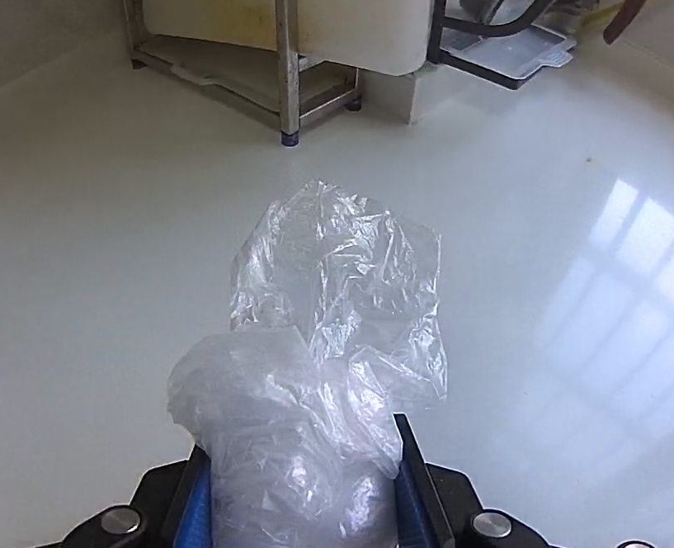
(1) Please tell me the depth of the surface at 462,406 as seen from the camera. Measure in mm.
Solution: About 224 mm
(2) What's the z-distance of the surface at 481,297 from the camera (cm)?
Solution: About 26.8 cm
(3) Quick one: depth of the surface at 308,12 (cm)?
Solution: About 27.1 cm
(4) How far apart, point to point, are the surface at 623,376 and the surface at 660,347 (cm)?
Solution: About 4.0 cm
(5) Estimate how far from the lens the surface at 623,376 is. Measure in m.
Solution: About 0.238 m
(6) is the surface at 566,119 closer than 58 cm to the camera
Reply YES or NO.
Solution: YES
